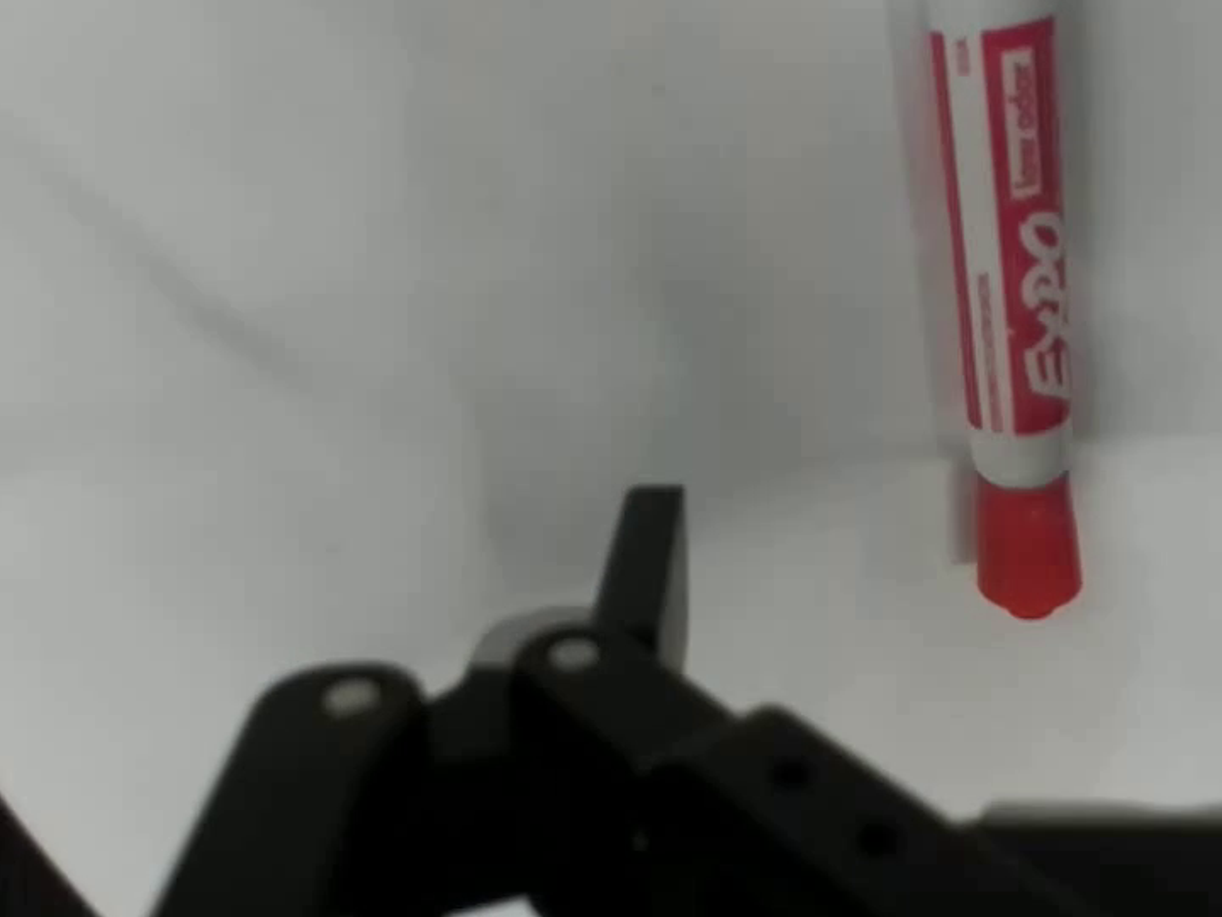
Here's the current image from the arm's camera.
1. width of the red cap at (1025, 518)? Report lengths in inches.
Close to 0.7 in.
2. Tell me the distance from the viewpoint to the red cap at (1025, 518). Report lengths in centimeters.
Close to 21.7 cm.
